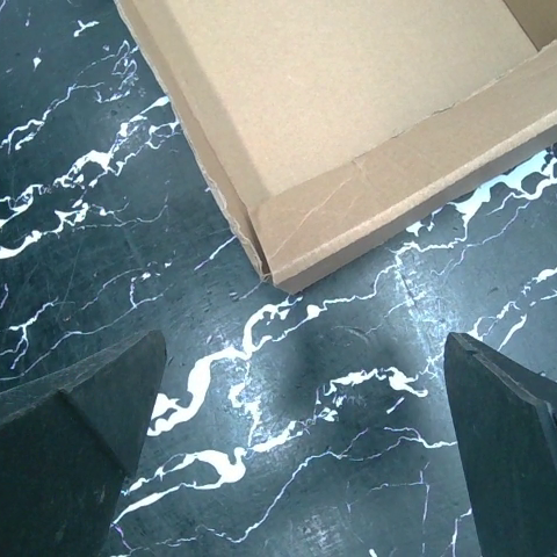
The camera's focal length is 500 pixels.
Estimate how far the box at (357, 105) sits to the left or right of the gripper tips. Roughly is fine.
From here, 1in right.
